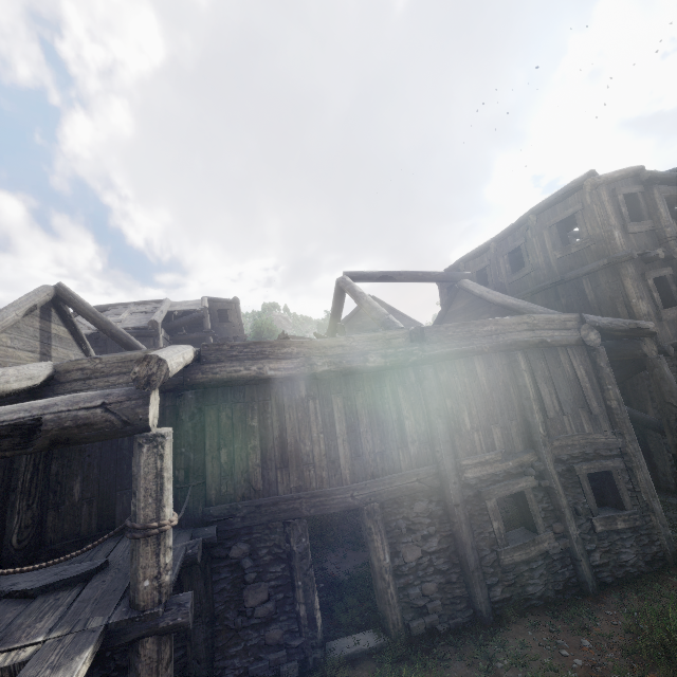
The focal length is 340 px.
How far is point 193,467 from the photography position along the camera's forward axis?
5.79 metres

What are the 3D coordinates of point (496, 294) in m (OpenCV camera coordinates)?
(5.26, -1.46, 11.27)

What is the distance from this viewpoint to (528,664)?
535cm

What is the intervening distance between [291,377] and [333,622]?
486cm

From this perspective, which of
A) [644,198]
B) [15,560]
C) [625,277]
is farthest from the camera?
[644,198]

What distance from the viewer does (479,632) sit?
608 cm

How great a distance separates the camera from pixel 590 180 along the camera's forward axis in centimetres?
1062

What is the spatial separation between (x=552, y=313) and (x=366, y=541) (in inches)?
291

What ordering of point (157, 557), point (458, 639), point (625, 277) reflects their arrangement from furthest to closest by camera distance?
1. point (625, 277)
2. point (458, 639)
3. point (157, 557)

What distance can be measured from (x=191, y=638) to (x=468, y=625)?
4.83 metres

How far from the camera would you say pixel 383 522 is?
6387 millimetres

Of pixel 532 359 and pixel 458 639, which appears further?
pixel 532 359

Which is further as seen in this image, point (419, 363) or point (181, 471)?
point (419, 363)

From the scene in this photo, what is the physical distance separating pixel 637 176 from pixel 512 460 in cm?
1077

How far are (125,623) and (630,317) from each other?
43.1 feet

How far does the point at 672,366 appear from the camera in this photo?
12555mm

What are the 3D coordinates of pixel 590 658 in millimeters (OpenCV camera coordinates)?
(3997, 5070, 5363)

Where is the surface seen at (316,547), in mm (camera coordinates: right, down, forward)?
(-608, 5854, 9484)

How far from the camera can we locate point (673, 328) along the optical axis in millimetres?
10008

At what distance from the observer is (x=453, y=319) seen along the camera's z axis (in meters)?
13.9

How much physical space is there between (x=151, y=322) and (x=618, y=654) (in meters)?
20.3

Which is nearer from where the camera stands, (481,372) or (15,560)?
(15,560)

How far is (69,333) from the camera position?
441 inches
